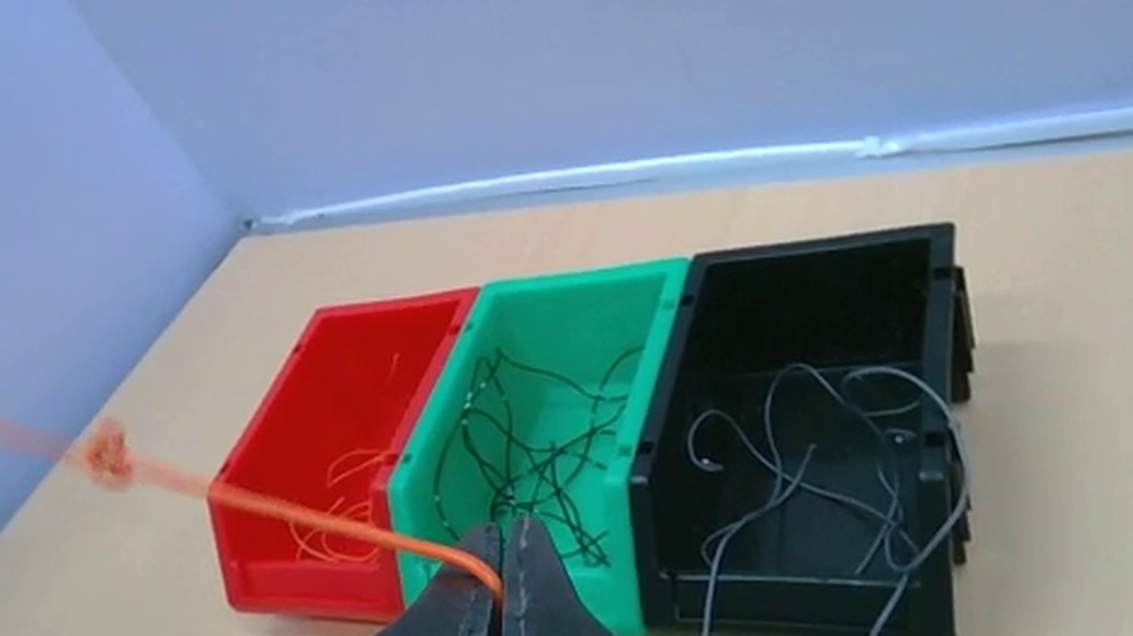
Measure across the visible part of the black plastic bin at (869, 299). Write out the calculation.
True size ≈ 11.9 cm
Edges: (648, 416), (951, 441)
Size in pixels = sqrt((951 - 648)^2 + (441 - 416)^2) = 304 px
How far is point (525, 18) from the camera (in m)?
0.65
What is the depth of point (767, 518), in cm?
43.6
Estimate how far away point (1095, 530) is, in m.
0.37
